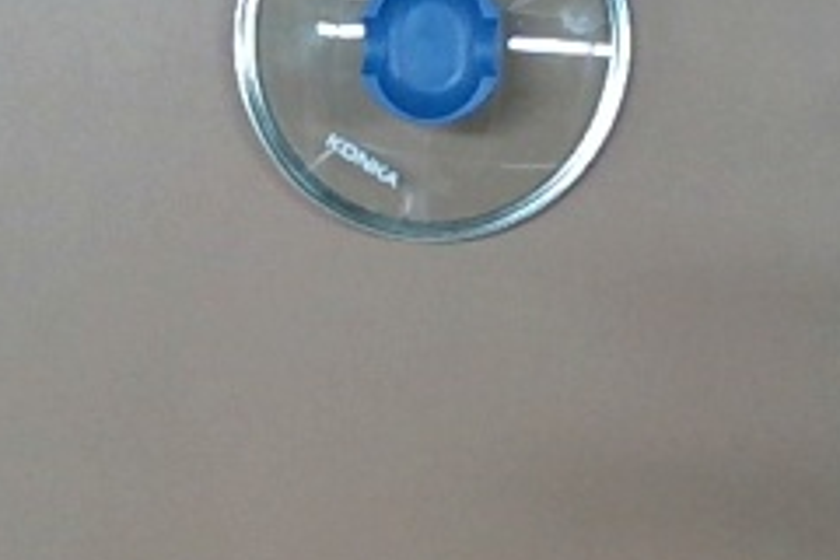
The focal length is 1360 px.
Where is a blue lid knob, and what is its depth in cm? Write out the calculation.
Position in the image: (428, 22)
Endpoints: (365, 47), (502, 47)
Size in the image = 502 - 365 = 137 px
Physical size ~ 5.5 cm
Distance = focal length * physical size / size in the image = 1360 * 5.5 / 137 = 54.6 cm
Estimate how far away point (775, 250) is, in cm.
61.6
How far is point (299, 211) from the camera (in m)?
0.615
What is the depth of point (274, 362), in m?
0.628
